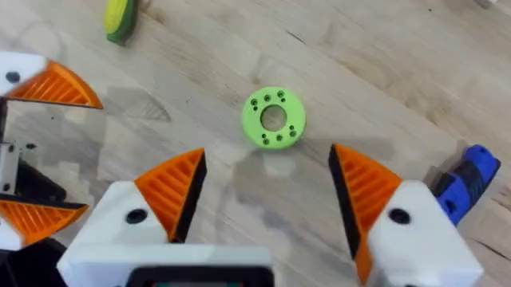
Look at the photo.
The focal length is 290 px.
Tell me if the green disc is wider than 2 in.
Answer:
yes
Depth of the screwdriver from the viewer in inches?
Answer:
14.7
How far away does the green disc sit from the point where this was shot in inches?
Answer:
16.7
